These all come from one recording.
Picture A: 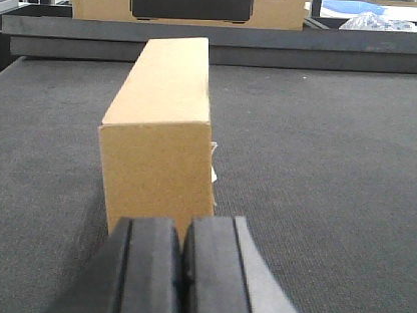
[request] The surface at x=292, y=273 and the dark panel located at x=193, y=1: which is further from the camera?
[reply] the dark panel located at x=193, y=1
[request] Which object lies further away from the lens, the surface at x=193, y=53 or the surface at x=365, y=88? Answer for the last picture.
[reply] the surface at x=365, y=88
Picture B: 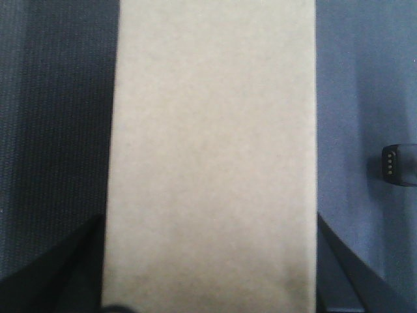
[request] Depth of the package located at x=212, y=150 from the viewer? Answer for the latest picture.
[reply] 77 mm
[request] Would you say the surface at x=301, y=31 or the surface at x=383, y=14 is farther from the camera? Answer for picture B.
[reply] the surface at x=383, y=14
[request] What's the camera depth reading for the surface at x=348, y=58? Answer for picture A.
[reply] 1007 mm
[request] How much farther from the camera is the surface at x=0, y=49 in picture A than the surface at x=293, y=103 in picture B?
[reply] 1266 mm
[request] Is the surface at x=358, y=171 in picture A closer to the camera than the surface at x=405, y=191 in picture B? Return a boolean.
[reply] false
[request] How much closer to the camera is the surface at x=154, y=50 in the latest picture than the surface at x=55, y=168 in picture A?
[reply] 437 mm
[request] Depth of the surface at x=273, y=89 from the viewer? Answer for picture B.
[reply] 79 mm
